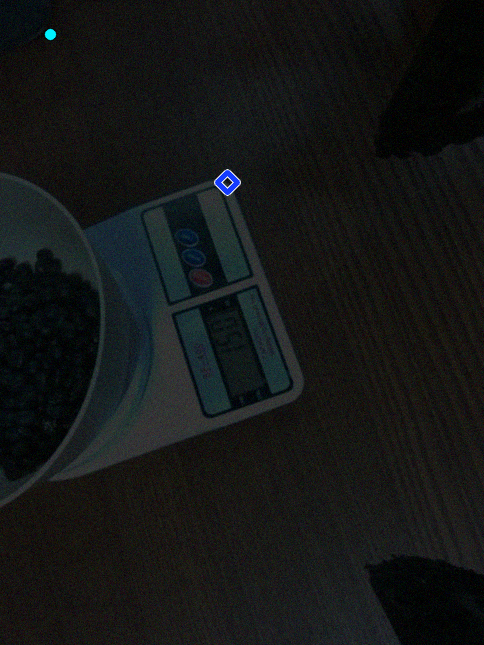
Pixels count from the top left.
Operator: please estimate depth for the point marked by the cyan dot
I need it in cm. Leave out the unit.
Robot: 36.4
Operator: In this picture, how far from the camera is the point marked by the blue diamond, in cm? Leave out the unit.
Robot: 30.5
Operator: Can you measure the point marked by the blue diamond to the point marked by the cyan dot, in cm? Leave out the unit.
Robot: 21.0
